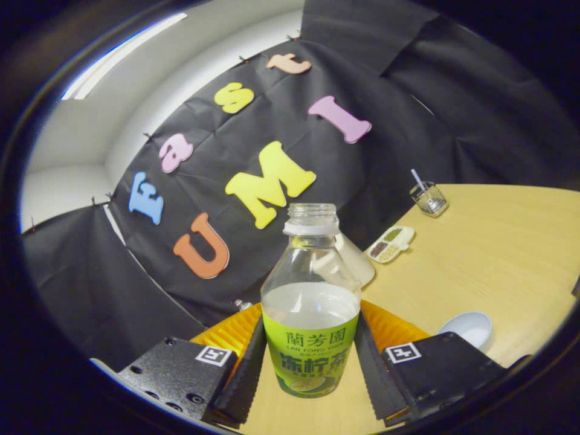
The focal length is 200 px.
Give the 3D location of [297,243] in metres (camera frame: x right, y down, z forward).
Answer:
(0.004, 0.018, 0.113)

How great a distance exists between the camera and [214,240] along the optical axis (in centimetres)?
88.7

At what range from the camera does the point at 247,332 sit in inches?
3.77

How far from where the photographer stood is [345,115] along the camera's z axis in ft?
2.368

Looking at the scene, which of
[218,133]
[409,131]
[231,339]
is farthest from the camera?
[218,133]

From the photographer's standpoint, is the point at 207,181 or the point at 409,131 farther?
the point at 207,181

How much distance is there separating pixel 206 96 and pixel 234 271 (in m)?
1.135

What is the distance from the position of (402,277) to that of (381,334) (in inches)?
17.12

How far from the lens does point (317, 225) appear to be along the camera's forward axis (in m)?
0.108

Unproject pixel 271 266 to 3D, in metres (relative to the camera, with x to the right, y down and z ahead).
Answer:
(-0.084, 0.247, 0.841)

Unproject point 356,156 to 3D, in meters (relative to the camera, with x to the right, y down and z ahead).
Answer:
(0.270, -0.289, 0.733)

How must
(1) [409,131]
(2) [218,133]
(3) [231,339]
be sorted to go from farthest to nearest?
(2) [218,133] → (1) [409,131] → (3) [231,339]

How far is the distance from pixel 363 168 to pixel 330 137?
0.207 m

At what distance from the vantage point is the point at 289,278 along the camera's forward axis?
0.106m

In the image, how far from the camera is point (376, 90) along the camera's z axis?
0.671m

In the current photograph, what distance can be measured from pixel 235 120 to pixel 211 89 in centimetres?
39.0

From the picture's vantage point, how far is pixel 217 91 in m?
0.828

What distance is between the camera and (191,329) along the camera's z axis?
77.7 cm

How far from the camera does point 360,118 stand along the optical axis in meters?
0.713

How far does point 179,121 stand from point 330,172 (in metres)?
0.952

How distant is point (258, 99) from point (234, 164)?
0.411 metres

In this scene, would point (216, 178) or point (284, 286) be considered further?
point (216, 178)

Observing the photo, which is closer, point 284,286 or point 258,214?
point 284,286
